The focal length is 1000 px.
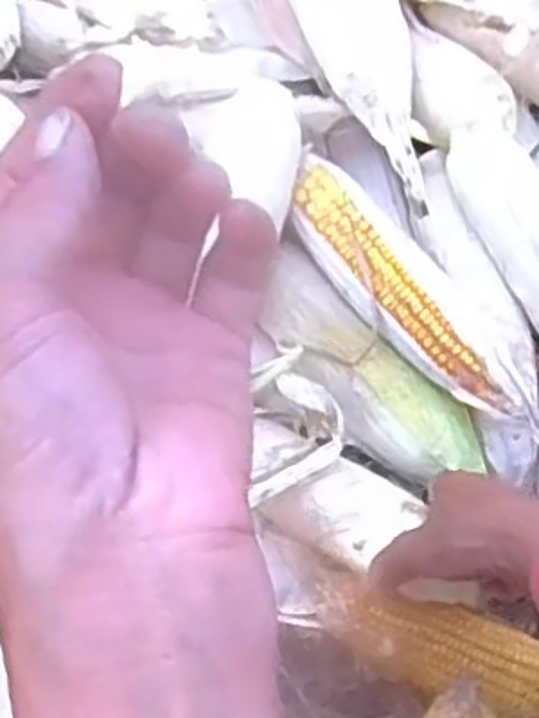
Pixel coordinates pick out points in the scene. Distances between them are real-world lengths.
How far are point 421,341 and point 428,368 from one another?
20mm

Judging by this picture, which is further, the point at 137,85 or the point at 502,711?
the point at 137,85

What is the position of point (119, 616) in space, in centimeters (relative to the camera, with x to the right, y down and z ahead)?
(-3.2, 5.6, 21.5)

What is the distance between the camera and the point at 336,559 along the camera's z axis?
59.8cm

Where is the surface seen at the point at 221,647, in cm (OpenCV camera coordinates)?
(-1.1, 6.5, 22.4)

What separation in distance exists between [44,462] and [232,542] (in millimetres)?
46

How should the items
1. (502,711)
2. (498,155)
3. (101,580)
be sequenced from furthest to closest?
1. (498,155)
2. (502,711)
3. (101,580)

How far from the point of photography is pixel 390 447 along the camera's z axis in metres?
0.642

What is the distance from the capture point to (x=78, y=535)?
21.5 centimetres

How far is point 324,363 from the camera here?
64.8 cm

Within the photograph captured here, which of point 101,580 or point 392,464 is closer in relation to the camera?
point 101,580

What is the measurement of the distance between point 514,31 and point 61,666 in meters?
0.588

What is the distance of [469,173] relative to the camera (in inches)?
25.18

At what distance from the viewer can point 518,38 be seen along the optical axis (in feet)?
2.235

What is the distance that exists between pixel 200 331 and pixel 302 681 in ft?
1.378

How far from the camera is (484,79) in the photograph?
66.4cm

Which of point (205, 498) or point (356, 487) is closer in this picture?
point (205, 498)

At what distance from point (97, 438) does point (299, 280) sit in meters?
0.457

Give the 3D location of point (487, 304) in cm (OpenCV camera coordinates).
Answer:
(14.3, -3.6, 64.7)

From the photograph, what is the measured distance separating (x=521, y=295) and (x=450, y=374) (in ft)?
0.270

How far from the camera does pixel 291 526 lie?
61.5 centimetres

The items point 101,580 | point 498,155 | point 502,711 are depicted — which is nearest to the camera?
point 101,580

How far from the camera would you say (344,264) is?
64.8 cm
